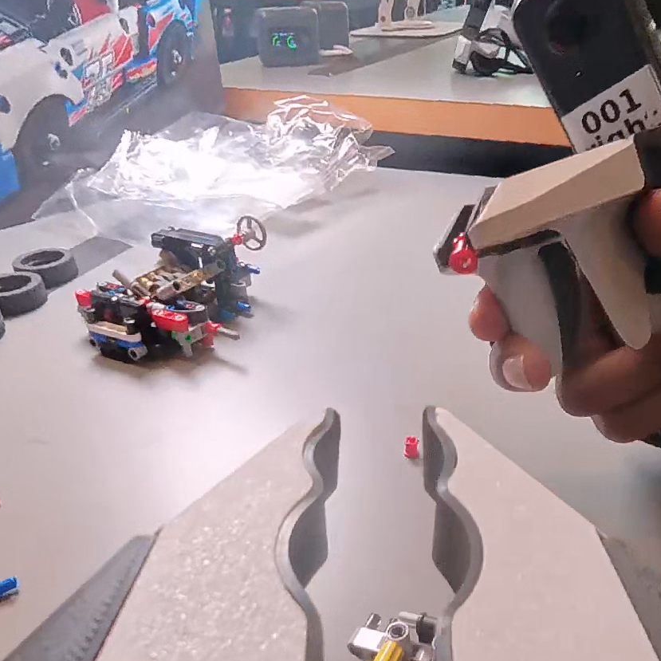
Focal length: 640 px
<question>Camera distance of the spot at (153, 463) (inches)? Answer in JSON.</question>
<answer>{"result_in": 12.2}</answer>
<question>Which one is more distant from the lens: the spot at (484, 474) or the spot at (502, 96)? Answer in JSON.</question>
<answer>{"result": "spot at (502, 96)"}</answer>
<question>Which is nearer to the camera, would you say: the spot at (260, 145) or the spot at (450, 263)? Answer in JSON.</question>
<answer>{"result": "spot at (450, 263)"}</answer>
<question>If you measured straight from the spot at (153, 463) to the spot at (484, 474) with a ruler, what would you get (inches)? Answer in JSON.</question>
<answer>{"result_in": 9.3}</answer>
